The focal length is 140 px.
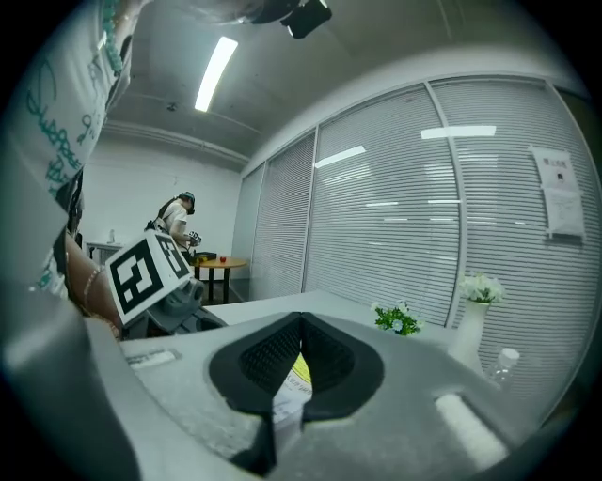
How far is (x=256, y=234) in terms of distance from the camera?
6.915 ft

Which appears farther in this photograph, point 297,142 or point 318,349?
point 297,142

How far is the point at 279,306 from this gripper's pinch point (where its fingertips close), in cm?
69.3

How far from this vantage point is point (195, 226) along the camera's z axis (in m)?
2.527

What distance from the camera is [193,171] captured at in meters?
2.455

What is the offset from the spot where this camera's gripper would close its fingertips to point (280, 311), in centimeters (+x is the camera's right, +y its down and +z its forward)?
(-10.2, 30.0, 55.9)

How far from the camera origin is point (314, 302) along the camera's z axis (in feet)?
2.737

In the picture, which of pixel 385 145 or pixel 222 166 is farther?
pixel 222 166

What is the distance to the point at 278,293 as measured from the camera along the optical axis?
1548 millimetres

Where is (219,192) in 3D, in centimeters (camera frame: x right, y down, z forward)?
(-186.3, -111.7, 282.6)

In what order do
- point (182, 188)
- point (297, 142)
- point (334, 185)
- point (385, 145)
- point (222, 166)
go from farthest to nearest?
point (222, 166) → point (182, 188) → point (297, 142) → point (334, 185) → point (385, 145)

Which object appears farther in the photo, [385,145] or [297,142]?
[297,142]

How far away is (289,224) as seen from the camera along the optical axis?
1543 mm

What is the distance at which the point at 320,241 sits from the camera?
3.960 feet

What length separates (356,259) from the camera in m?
0.952

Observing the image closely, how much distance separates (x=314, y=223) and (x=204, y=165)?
3085mm

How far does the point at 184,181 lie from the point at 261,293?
2825 millimetres

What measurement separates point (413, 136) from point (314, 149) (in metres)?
0.938

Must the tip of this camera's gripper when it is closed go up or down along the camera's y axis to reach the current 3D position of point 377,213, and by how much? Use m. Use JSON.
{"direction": "up", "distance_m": 0.239}

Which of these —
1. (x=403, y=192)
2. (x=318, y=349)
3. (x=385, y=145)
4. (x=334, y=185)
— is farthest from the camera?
(x=334, y=185)

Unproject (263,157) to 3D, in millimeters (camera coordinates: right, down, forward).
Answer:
(-691, -1515, 2272)

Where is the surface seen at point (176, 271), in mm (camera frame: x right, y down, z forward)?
(-133, 31, 119)

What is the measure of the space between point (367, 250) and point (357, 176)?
0.572 m

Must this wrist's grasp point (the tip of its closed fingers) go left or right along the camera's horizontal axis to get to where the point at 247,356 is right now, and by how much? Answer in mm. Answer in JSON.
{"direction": "left", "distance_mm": 19}

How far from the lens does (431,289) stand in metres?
0.589

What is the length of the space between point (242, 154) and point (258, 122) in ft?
2.774

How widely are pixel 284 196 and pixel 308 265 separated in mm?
897
